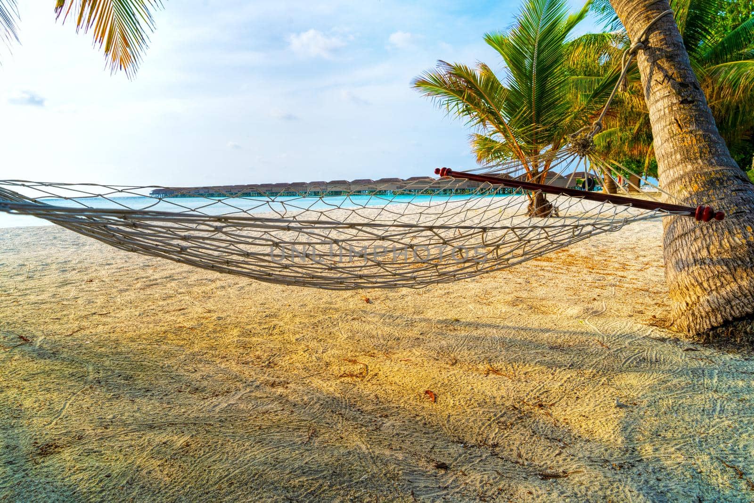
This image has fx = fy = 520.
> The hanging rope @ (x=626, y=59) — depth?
About 223 cm
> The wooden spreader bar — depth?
About 196 cm
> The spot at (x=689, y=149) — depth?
About 206 cm
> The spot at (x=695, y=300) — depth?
About 198 cm
